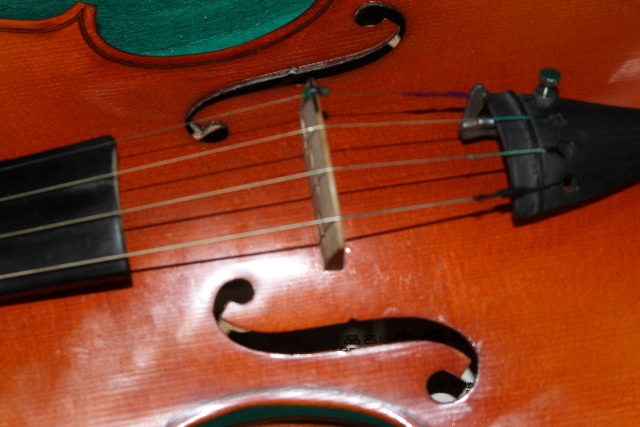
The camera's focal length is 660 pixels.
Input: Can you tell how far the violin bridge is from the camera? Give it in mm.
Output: about 143 mm
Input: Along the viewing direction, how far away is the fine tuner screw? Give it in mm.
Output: about 153 mm
